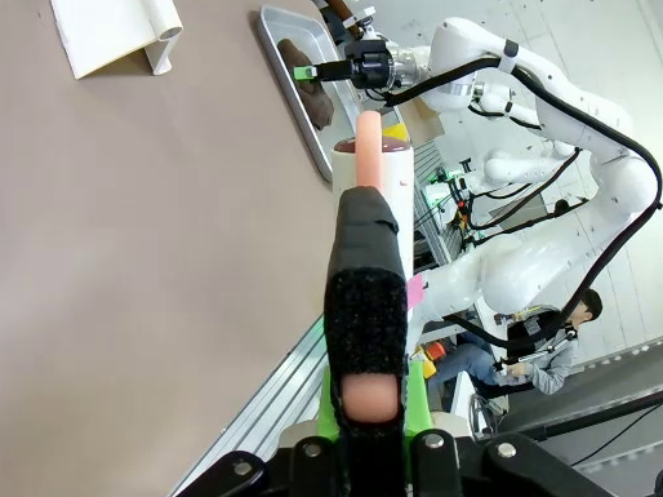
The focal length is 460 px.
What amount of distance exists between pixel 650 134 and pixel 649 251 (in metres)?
1.062

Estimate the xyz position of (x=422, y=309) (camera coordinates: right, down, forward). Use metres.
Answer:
(0.205, 0.137, 1.032)

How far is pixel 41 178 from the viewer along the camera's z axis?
1.059 ft

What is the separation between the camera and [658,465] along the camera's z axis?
2.425 m

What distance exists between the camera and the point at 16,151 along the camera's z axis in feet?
1.000

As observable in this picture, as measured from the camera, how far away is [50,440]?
262mm

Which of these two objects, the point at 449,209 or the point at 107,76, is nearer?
the point at 107,76

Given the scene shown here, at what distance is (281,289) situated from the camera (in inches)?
22.93

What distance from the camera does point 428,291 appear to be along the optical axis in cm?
101.9

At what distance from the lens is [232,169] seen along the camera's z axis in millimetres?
567

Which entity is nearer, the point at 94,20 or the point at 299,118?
the point at 94,20

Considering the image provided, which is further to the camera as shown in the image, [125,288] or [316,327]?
[316,327]

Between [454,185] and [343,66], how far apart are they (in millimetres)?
1559

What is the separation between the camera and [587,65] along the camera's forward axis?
3.274 m

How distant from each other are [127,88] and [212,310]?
24.8 cm

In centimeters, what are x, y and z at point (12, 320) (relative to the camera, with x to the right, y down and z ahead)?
(-22.2, 4.6, 26.8)

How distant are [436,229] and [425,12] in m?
2.509

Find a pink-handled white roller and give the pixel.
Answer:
[383, 167]
